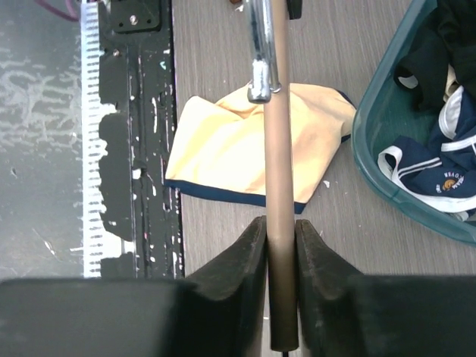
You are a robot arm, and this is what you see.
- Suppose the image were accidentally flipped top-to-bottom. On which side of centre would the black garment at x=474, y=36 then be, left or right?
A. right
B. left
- A
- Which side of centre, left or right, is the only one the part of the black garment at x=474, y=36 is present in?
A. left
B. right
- B
